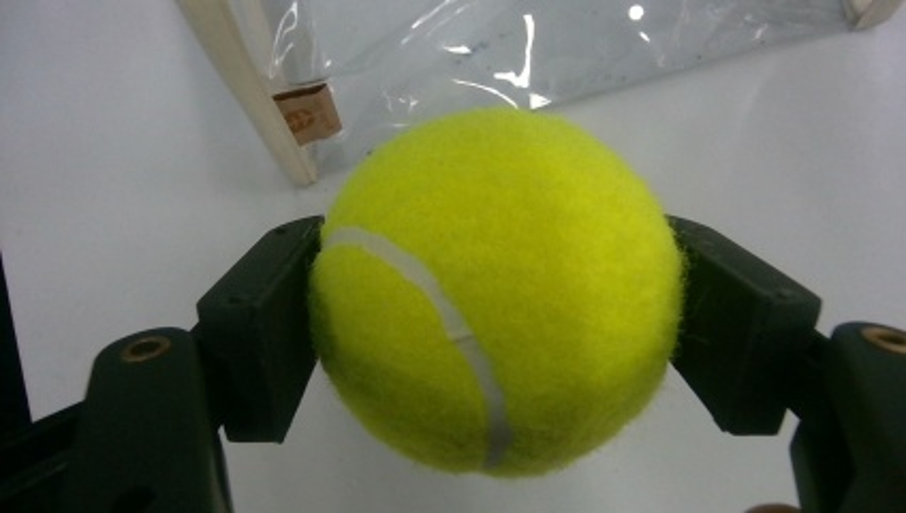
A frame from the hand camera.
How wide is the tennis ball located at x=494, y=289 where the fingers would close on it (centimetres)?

Approx. 6.6 cm.

